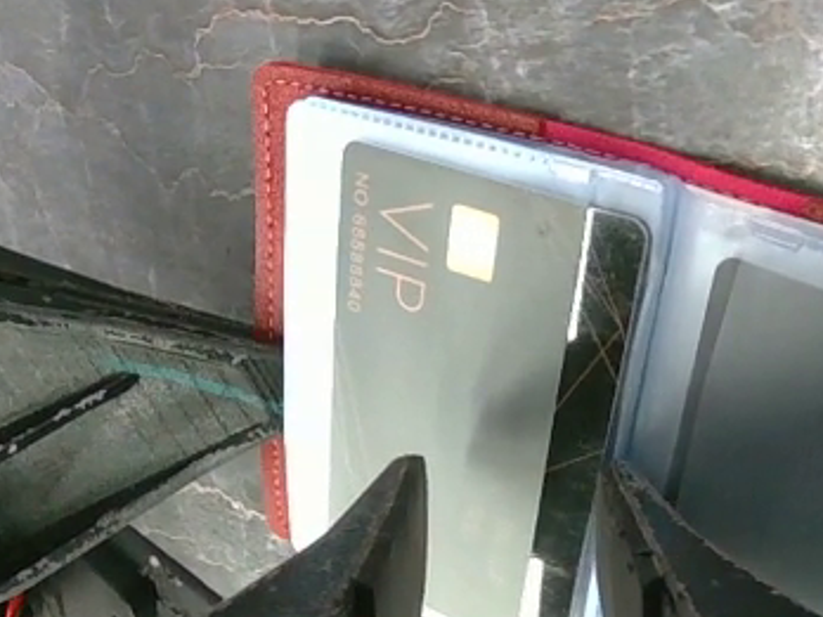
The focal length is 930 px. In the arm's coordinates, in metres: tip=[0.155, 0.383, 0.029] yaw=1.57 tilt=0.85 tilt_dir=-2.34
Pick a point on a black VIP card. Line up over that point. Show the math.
Black VIP card: pixel (485, 291)
Spot straight below the gripper: (530, 469)
Offset right in the picture ~ -0.007 m
Offset up in the picture ~ 0.029 m
Picture right, in the arm's axes = (cos(yaw), sin(yaw)) = (cos(1.57), sin(1.57)) = (0.001, 1.000)
Picture up, in the arm's axes = (-sin(yaw), cos(yaw)) = (-1.000, 0.001)
Move = offset right * picture right + offset up * picture up = -0.007 * (0.001, 1.000) + 0.029 * (-1.000, 0.001) = (-0.029, -0.007) m
Target = tip + move = (0.155, 0.383) + (-0.029, -0.007) = (0.126, 0.376) m
Length of the move = sqrt((-0.029)**2 + (-0.007)**2) = 0.030 m
Lined up before the move (within 0.02 m)? 0.030 >= 0.02, so no
